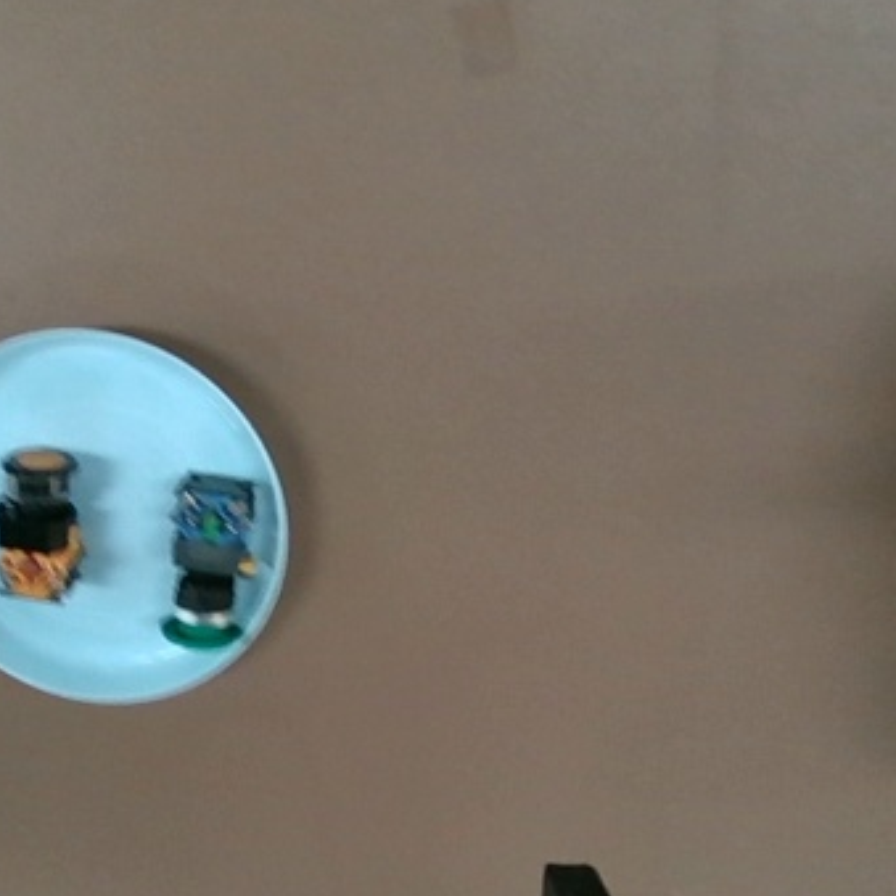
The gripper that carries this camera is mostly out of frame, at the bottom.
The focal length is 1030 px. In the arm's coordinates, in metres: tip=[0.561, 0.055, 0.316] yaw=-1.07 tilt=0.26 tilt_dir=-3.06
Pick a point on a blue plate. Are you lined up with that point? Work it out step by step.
Blue plate: at (107, 400)
Going straight down, the gripper lands at: (363, 412)
Offset right in the image ≈ -0.120 m
Offset up in the image ≈ 0.008 m
Image right, in the arm's axes = (cos(yaw), sin(yaw)) = (cos(-1.07), sin(-1.07)) = (0.480, -0.877)
Image up, in the arm's axes = (-sin(yaw), cos(yaw)) = (0.877, 0.480)
Move = offset right · image right + offset up · image up = -0.120 · (0.480, -0.877) + 0.008 · (0.877, 0.480) = (-0.051, 0.109) m
Goal = tip + move = (0.561, 0.055) + (-0.051, 0.109) = (0.510, 0.164) m
Length of the move = √((-0.051)² + 0.109²) = 0.120 m
Lined up (within 0.02 m)? 0.120 ≥ 0.02, so no
